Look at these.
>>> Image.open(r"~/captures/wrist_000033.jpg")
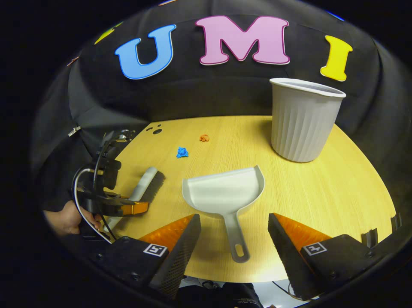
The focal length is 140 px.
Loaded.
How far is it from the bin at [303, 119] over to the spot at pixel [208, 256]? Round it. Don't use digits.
thirty-nine centimetres
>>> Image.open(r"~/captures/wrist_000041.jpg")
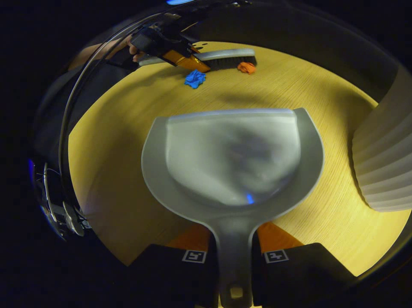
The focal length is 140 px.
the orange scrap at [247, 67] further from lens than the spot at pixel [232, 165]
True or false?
true
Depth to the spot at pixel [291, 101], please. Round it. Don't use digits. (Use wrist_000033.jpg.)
twenty-three centimetres
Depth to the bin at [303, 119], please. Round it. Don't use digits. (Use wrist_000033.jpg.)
twenty-four centimetres
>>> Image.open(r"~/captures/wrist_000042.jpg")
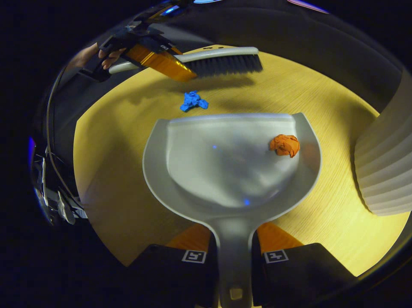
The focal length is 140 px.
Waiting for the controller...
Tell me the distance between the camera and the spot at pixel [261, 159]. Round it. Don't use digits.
fourteen centimetres
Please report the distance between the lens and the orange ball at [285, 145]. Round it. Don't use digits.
thirteen centimetres
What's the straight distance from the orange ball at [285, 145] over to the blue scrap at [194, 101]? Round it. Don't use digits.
sixteen centimetres
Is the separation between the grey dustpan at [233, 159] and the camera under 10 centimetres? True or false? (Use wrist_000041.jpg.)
false
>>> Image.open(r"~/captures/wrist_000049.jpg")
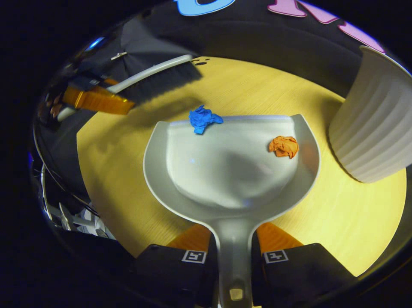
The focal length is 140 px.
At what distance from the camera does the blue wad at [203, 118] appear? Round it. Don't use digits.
eighteen centimetres
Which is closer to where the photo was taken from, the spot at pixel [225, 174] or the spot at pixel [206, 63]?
the spot at pixel [225, 174]
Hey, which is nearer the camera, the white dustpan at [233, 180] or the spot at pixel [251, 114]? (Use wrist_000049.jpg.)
the white dustpan at [233, 180]
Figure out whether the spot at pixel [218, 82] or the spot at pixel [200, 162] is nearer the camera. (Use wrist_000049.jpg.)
the spot at pixel [200, 162]
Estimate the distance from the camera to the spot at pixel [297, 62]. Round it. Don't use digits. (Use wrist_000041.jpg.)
twenty-one centimetres
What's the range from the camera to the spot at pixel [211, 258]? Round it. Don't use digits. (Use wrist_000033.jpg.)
nineteen centimetres
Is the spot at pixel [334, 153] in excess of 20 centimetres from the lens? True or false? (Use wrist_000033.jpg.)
true
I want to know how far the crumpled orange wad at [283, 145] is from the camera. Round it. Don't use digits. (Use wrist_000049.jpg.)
fourteen centimetres
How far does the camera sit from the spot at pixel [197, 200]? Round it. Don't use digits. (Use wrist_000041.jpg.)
fifteen centimetres
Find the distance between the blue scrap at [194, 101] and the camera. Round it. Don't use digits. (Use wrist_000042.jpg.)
twenty-one centimetres
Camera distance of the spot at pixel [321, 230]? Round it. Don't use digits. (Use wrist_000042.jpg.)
nine centimetres
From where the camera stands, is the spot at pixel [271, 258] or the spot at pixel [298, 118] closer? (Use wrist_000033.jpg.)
the spot at pixel [271, 258]
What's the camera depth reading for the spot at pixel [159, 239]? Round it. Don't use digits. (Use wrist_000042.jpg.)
thirteen centimetres
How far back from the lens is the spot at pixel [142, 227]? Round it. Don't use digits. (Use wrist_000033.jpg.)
twenty-seven centimetres
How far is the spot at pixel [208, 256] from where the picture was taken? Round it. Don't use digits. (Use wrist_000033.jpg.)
twenty centimetres
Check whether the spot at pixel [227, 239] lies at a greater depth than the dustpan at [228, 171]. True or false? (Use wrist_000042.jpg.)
false
